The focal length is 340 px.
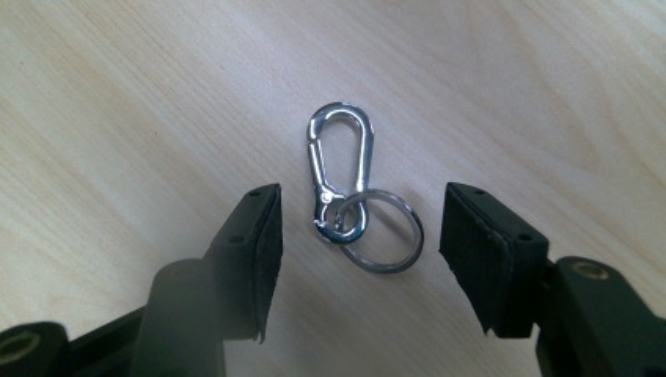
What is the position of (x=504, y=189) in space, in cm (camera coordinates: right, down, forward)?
(6.3, 0.0, 12.5)

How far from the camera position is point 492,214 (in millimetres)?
77

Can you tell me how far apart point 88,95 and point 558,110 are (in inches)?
6.81

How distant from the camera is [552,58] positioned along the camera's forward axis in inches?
5.04

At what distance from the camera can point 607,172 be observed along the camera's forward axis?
12.7 centimetres

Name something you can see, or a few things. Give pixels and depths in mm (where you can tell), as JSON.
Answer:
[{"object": "key ring", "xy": [387, 233]}, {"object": "silver carabiner clip", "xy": [340, 173], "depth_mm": 123}]

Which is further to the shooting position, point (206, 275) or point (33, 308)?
point (33, 308)

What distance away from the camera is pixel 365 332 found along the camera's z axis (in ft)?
0.397

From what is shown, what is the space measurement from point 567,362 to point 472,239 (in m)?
0.029

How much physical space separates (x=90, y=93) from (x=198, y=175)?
50mm

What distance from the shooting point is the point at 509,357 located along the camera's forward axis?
0.401ft

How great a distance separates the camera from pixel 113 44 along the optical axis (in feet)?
0.406

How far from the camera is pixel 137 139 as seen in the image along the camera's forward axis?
0.122m

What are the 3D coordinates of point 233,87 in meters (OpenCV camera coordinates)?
(-0.036, -0.037, 0.124)

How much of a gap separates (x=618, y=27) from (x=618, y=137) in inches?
1.66

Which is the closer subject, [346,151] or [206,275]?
[206,275]

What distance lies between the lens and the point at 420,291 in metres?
0.122
